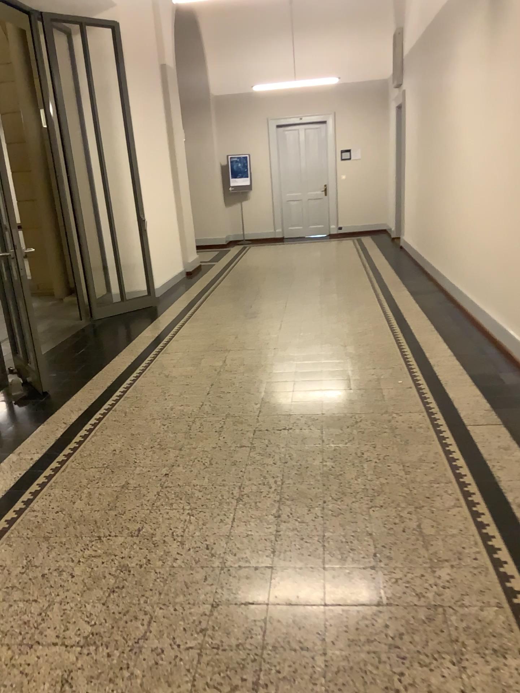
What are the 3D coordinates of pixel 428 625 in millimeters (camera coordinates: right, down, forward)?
(557, 943, 1893)

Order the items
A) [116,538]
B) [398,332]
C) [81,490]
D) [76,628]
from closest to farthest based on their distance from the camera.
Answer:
[76,628] < [116,538] < [81,490] < [398,332]

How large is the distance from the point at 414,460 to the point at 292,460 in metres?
0.62

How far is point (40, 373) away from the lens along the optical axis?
4.64m

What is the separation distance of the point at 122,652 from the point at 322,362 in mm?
2839

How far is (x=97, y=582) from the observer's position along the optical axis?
7.26 ft

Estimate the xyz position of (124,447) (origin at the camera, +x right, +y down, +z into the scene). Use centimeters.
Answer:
(-78, 63, 334)

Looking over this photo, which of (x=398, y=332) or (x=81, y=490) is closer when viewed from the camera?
(x=81, y=490)

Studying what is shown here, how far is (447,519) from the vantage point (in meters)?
2.41

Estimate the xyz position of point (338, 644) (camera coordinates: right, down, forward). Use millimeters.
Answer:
(255, 979, 1843)

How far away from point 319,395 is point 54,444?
1.69m

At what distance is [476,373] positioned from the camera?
3.99 metres

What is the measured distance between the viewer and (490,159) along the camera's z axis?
14.9 feet

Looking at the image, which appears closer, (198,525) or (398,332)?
(198,525)

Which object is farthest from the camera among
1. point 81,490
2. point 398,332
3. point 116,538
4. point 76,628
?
point 398,332

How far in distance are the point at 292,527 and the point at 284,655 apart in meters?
0.66

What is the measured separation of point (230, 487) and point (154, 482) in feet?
1.32

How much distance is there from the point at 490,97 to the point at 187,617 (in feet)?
14.1

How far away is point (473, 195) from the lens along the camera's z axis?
4953mm

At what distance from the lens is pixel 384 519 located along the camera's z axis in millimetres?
2461

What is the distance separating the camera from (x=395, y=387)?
3887 mm

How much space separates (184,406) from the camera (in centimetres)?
384

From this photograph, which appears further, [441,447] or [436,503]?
[441,447]
